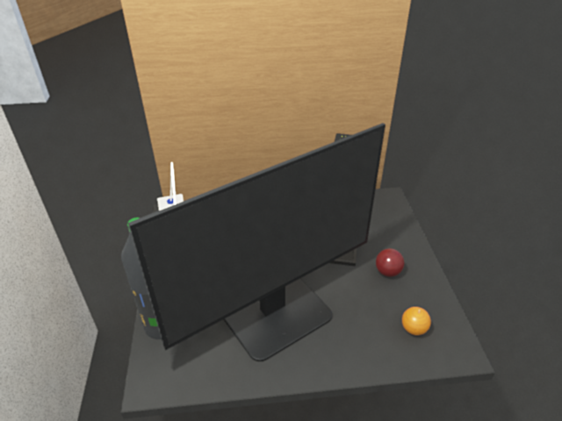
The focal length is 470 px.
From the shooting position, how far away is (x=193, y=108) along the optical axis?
4.738 feet

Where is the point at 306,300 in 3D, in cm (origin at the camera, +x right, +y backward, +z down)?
(6.0, -111.4, 21.6)

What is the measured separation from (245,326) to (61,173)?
1967mm

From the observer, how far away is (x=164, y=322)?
867 mm

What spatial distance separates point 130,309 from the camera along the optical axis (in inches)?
73.27

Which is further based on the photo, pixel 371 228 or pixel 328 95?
pixel 328 95

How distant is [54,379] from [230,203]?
3.150ft

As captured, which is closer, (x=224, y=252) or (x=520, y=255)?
(x=224, y=252)

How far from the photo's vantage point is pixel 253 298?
99.2 centimetres

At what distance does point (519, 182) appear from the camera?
2.49m

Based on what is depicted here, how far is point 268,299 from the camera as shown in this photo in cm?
104.5

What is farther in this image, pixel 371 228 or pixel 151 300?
pixel 371 228

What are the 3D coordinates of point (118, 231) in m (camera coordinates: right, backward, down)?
(-0.775, -2.213, 0.102)

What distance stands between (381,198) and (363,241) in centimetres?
33.7

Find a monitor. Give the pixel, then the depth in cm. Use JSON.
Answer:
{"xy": [259, 246], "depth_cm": 90.8}

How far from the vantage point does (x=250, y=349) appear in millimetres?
1011

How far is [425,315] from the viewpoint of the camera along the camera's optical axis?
40.35 inches

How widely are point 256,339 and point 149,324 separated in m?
0.24
